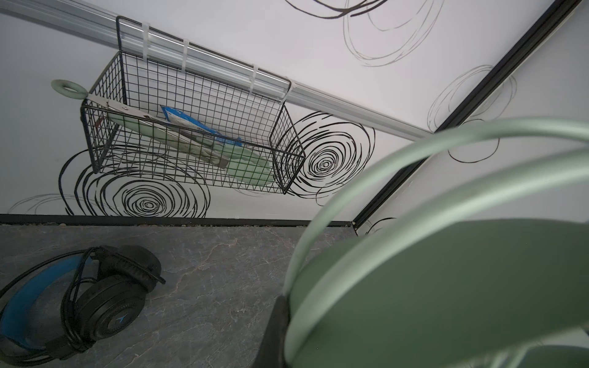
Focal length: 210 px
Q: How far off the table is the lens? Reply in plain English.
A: The lens's height over the table is 0.541 meters.
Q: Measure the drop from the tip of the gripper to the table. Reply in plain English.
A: The tool tip's height over the table is 0.448 meters.
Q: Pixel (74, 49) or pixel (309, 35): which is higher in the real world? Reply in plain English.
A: Of pixel (74, 49) and pixel (309, 35), pixel (309, 35) is higher.
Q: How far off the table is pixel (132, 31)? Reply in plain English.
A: Pixel (132, 31) is 0.420 meters above the table.
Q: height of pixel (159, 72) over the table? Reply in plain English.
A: Pixel (159, 72) is 0.372 meters above the table.
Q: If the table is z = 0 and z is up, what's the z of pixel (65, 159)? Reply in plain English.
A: Measured up from the table, pixel (65, 159) is at 0.132 meters.
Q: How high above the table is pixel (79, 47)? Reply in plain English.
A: Measured up from the table, pixel (79, 47) is at 0.360 meters.
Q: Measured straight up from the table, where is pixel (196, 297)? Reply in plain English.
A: Pixel (196, 297) is 0.000 meters above the table.
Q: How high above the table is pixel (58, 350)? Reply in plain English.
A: Pixel (58, 350) is 0.050 meters above the table.
